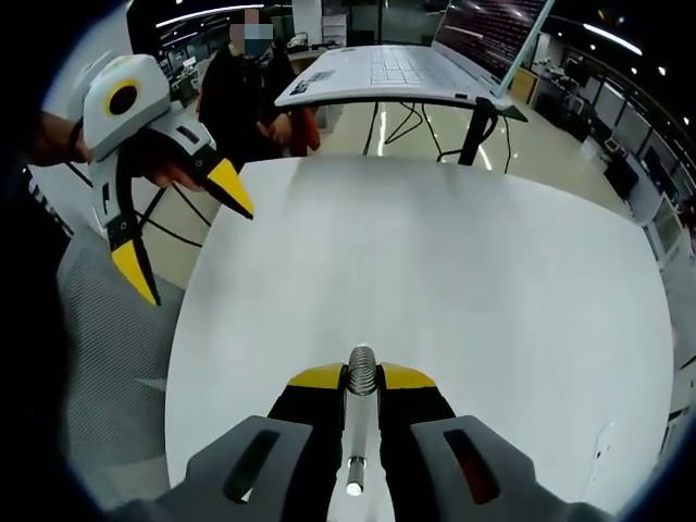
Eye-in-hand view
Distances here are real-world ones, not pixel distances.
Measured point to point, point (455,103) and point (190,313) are 14.9 inches apart.
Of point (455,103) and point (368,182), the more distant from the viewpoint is point (368,182).
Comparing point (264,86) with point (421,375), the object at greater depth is point (264,86).
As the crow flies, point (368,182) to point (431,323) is 8.1 inches.
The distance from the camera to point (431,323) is 8.3 inches.
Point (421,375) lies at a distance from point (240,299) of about 8.1 inches.
